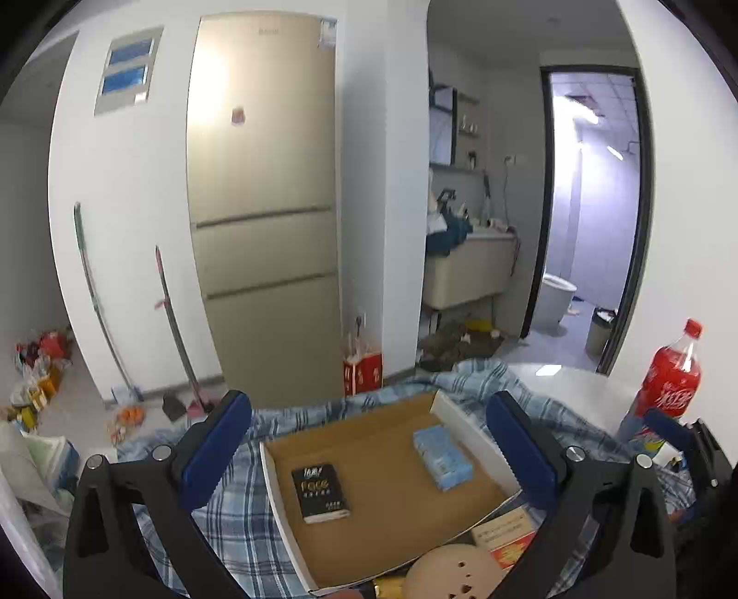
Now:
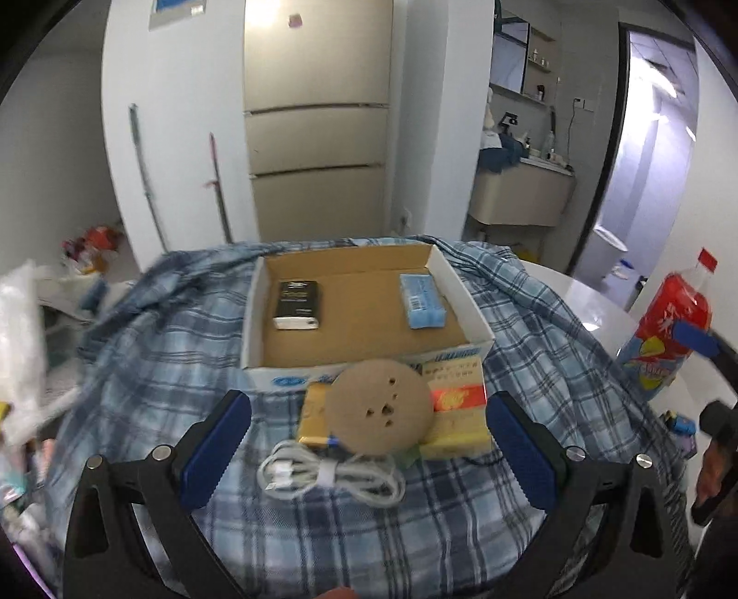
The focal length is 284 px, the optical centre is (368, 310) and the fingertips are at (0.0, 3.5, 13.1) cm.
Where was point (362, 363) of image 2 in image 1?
[427, 555]
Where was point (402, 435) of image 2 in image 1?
out of view
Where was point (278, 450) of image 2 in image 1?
out of view
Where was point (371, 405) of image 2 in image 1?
[452, 590]
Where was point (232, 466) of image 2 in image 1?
out of view
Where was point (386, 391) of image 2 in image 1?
[459, 574]
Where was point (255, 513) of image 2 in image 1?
out of view
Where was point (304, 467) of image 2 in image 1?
out of view
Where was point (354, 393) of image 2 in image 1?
[432, 584]
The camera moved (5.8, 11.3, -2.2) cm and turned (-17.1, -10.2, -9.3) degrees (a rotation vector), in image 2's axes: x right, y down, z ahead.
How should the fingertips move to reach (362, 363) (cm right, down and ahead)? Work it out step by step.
Match in image 1: (427, 555)
Lens distortion: too large to triangulate
Estimated depth ≈ 23.0 cm
Right of the camera = (x - centre x) · depth / focal length = (362 - 368) · 23.0 / 284 = -0.5 cm
Down from the camera = (y - centre y) · depth / focal length = (363 - 310) · 23.0 / 284 = 4.3 cm
Offset = (right, down, depth) - fingertips = (-0.5, 4.3, 23.0) - (0.0, 3.5, 13.1) = (-0.5, 0.8, 9.9) cm
Is that point where the fingertips would close? no
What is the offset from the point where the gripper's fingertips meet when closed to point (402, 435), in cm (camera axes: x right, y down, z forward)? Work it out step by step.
Match in image 1: out of view, so can't triangulate
Estimated depth ≈ 18.8 cm
Right of the camera ≈ 2.4 cm
Down from the camera ≈ 9.0 cm
Offset = (right, down, depth) - fingertips = (2.4, 9.0, 18.8) - (0.0, 3.5, 13.1) = (2.4, 5.5, 5.7) cm
Is that point where the fingertips would close? no
